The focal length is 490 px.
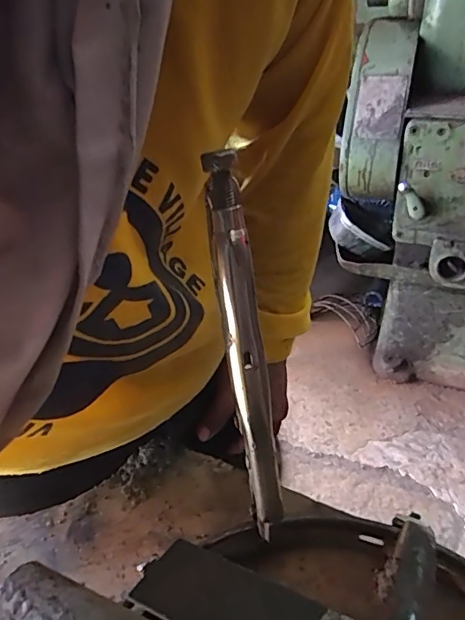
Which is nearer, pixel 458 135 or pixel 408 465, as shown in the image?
pixel 458 135

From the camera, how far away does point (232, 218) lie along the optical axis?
19.0 centimetres

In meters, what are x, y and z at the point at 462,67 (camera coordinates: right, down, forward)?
(0.500, -0.527, 1.074)

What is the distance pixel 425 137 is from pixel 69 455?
40.76 inches

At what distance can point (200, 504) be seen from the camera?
27.8 cm

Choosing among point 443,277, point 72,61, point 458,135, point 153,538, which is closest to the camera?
point 72,61

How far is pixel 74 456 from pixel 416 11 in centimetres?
117.8

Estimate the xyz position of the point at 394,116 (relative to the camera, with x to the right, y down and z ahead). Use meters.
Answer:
(0.359, -0.428, 1.095)

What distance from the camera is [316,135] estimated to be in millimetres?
366

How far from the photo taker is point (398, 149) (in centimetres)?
110.6

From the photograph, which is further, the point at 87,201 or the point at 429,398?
the point at 429,398

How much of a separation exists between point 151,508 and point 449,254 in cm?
110.4

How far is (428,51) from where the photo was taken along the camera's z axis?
1.080m

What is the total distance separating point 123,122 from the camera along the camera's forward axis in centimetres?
16.2

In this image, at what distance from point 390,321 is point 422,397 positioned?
24.1 centimetres

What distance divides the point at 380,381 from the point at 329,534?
4.378 feet

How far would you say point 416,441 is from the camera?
52.32 inches

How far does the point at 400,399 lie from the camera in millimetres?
1454

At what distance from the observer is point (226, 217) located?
0.190 meters

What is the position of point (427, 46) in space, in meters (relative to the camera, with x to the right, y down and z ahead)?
(0.427, -0.576, 1.080)

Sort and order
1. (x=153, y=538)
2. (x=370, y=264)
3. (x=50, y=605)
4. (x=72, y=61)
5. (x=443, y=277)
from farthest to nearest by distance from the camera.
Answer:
(x=370, y=264) > (x=443, y=277) > (x=153, y=538) > (x=50, y=605) > (x=72, y=61)

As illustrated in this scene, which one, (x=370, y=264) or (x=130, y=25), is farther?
(x=370, y=264)

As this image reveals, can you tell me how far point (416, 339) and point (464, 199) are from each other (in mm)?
497
